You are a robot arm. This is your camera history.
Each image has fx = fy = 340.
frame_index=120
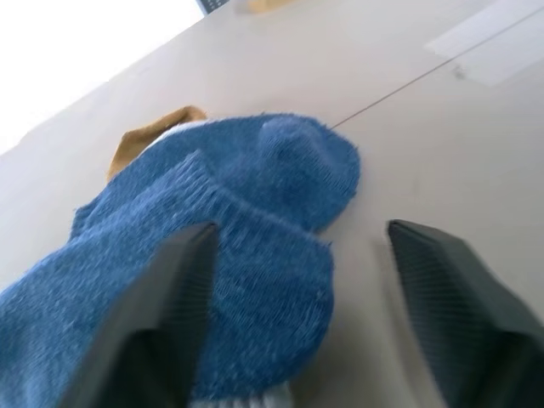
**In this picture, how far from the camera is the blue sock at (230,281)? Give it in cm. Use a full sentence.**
In this image, the depth of the blue sock at (230,281) is roughly 10.4 centimeters.

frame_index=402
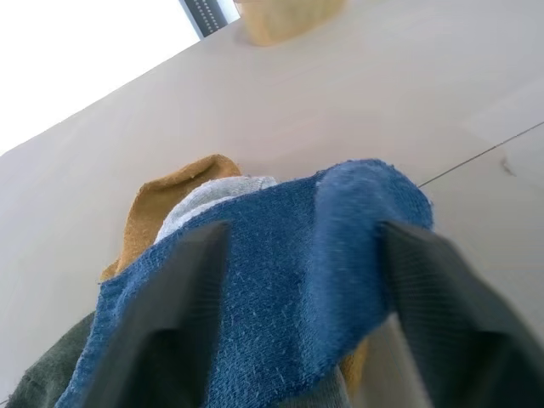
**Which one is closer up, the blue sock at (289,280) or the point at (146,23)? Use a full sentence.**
Weighing the blue sock at (289,280) against the point at (146,23) for camera distance, the nearer is the blue sock at (289,280).

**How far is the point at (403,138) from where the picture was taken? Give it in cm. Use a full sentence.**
The point at (403,138) sits 19.5 centimeters from the camera.

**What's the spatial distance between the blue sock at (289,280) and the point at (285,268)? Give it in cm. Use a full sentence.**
The point at (285,268) lies at a distance from the blue sock at (289,280) of about 0.6 centimeters.

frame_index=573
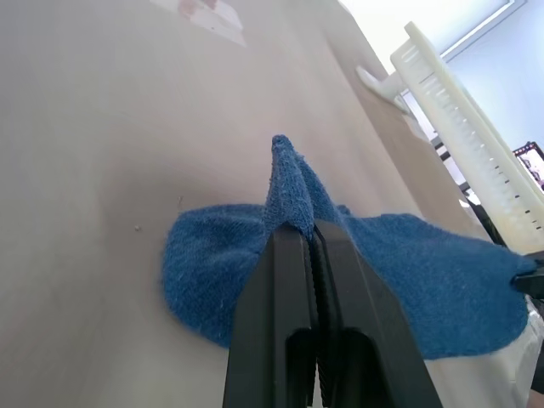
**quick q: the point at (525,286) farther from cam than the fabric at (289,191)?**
yes

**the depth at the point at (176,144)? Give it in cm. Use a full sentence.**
The camera depth at the point at (176,144) is 17.1 centimeters.

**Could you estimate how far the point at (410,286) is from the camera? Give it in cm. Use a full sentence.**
The point at (410,286) has a depth from the camera of 15.8 centimeters.

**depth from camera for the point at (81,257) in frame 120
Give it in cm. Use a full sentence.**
The point at (81,257) in frame 120 lies at roughly 13.7 centimeters from the camera.

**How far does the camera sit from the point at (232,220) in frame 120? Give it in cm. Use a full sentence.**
The camera is separated from the point at (232,220) in frame 120 by 11.5 centimeters.

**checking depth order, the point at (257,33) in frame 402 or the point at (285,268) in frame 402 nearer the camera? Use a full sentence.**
Of the point at (257,33) in frame 402 and the point at (285,268) in frame 402, the shallower in depth is the point at (285,268) in frame 402.

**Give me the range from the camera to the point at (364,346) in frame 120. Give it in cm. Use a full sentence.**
The estimated depth of the point at (364,346) in frame 120 from the camera is 10.3 centimeters.

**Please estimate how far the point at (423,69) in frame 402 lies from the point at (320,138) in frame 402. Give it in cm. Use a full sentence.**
Measured in 3D, the distance from the point at (423,69) in frame 402 to the point at (320,138) in frame 402 is 8.8 centimeters.

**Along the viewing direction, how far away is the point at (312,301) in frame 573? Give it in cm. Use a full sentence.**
Relative to the camera, the point at (312,301) in frame 573 sits at a depth of 6.5 centimeters.

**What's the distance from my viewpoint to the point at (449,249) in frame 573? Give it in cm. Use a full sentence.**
The point at (449,249) in frame 573 is at a depth of 18.8 centimeters.

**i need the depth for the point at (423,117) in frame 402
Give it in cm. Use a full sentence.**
Relative to the camera, the point at (423,117) in frame 402 sits at a depth of 19.9 centimeters.

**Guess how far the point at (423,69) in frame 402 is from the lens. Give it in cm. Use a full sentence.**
Along the camera's viewing axis, the point at (423,69) in frame 402 is 23.3 centimeters out.

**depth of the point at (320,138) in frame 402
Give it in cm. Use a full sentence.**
Measured from the camera, the point at (320,138) in frame 402 is 22.9 centimeters away.

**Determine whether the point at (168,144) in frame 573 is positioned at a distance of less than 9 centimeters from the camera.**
no

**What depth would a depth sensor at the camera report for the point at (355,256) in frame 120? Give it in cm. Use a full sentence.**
Along the camera's viewing axis, the point at (355,256) in frame 120 is 12.6 centimeters out.

